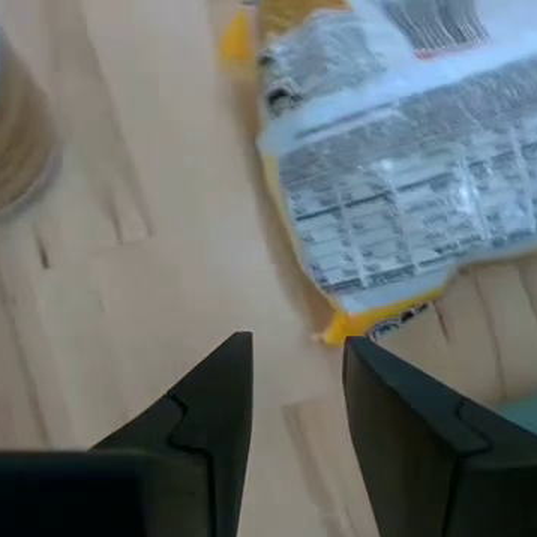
From the viewpoint of someone looking back toward the camera, is the printed label at (x=465, y=165) on their left or right?
left
If the printed label at (x=465, y=165) were pushed a little toward the left edge of the frame, would it get farther from the centre?
no
